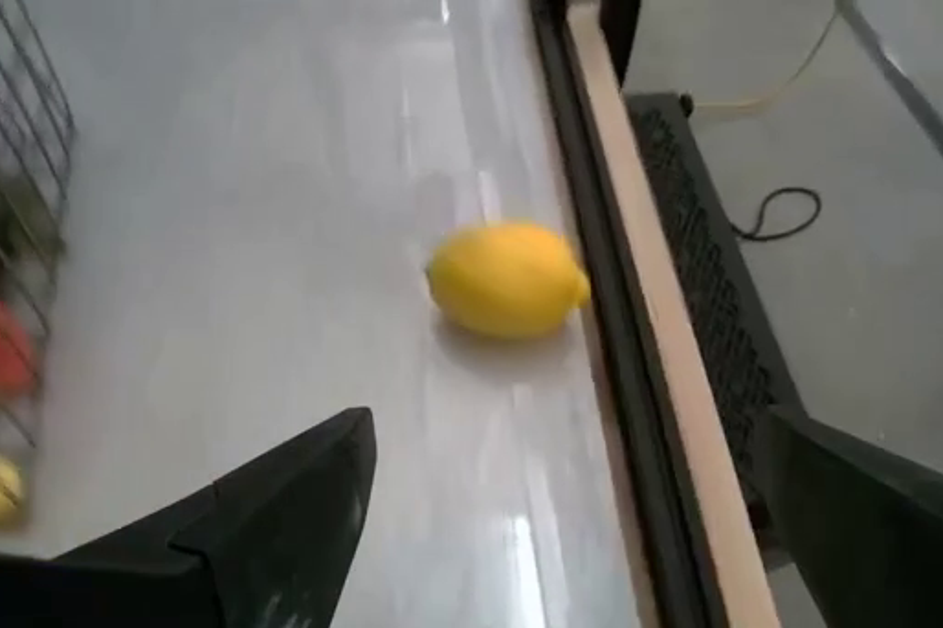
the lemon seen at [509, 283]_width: 66 mm.
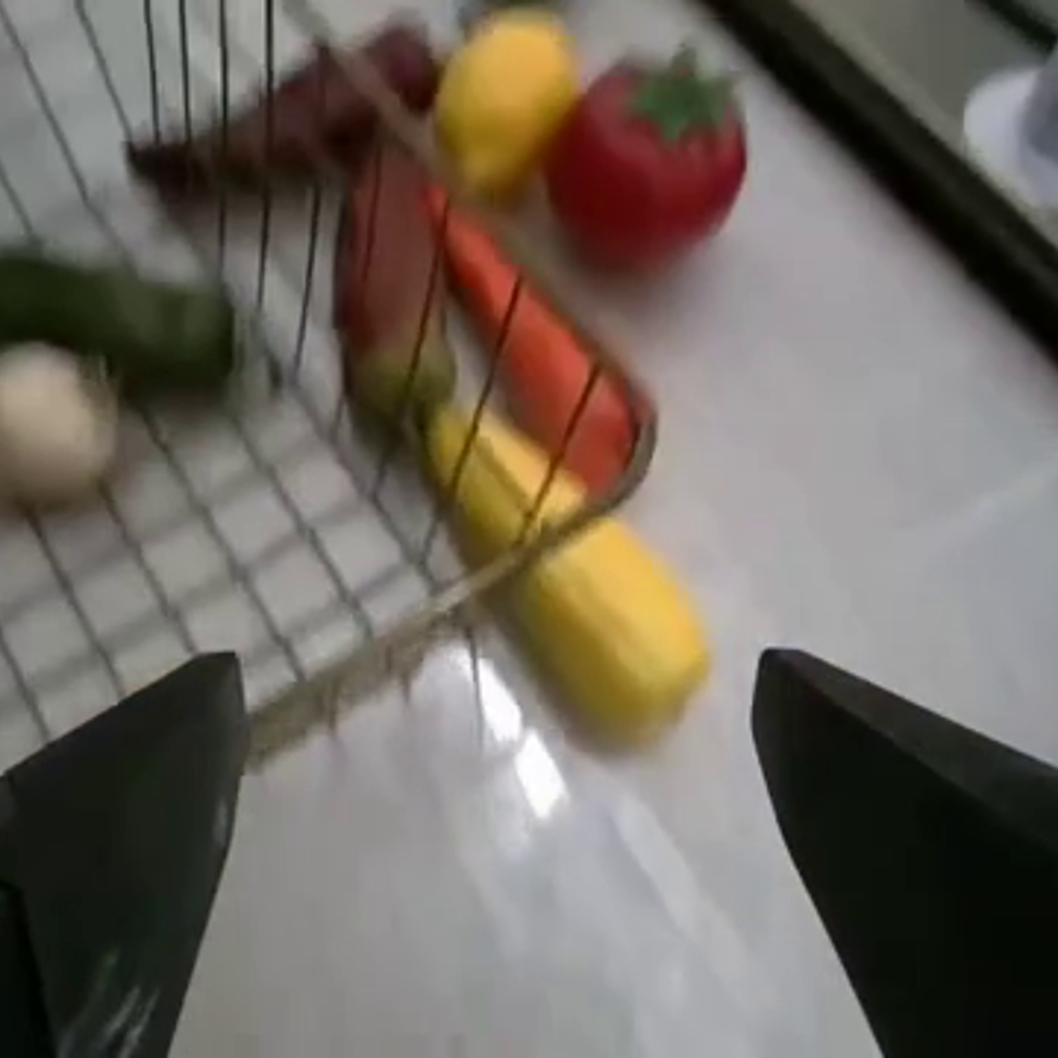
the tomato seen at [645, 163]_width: 67 mm.
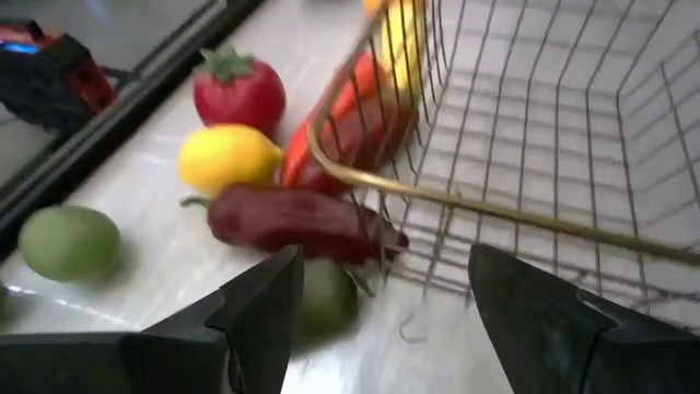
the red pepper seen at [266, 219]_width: 38 mm.
